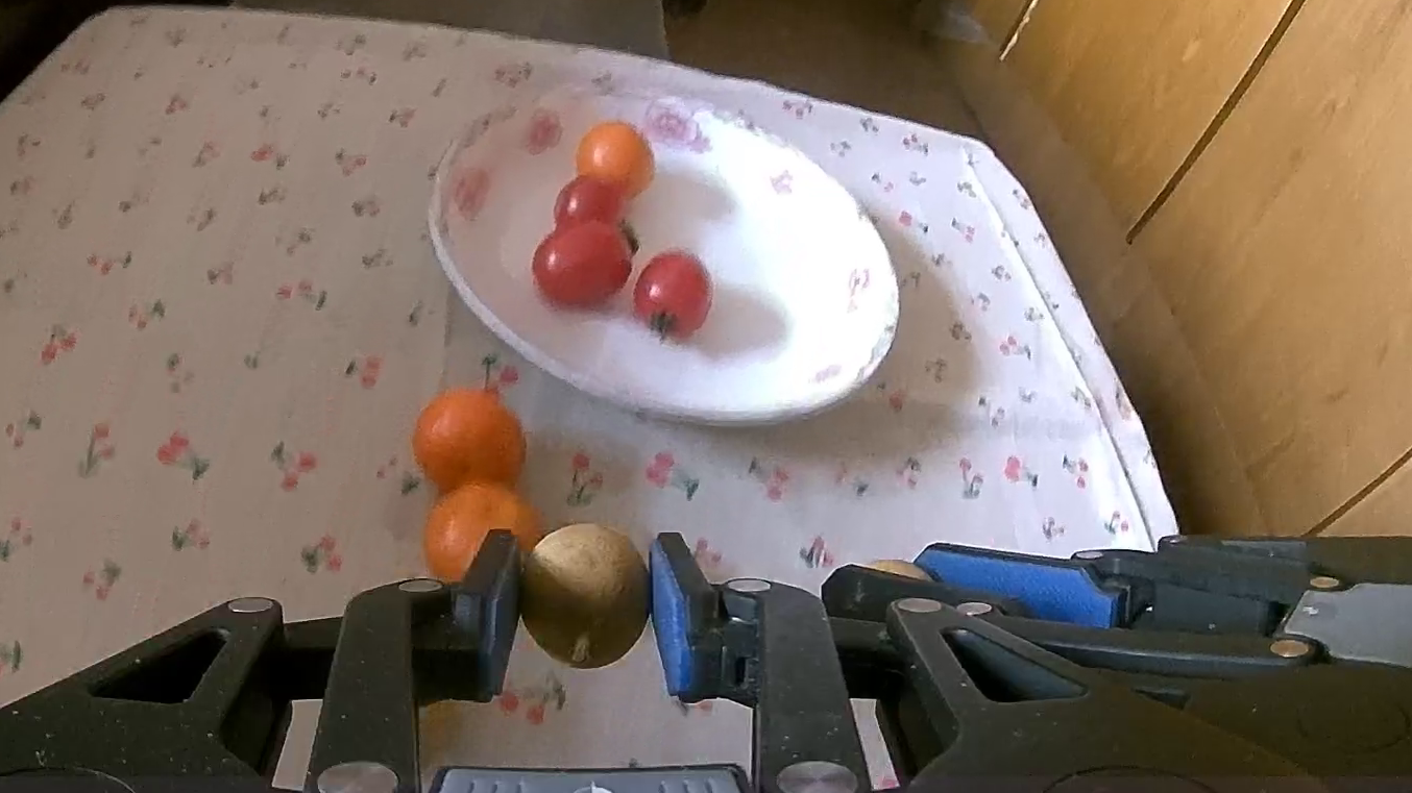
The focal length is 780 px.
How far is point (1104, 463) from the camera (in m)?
0.306
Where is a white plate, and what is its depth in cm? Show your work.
Pixel: (813, 336)
Edge pixels: (443, 162), (887, 350)
Span in the image = √((887 − 443)² + (350 − 162)²) = 482 px
Actual span ≈ 18.1 cm
Depth = focal length × actual span ÷ span in the image = 780 × 18.1 ÷ 482 = 29.3 cm
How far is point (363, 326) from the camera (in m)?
0.270
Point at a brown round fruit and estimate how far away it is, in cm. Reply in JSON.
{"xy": [587, 593], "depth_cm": 14.1}
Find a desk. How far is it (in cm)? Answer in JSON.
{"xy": [73, 315], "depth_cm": 23.9}
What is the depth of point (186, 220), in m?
0.280
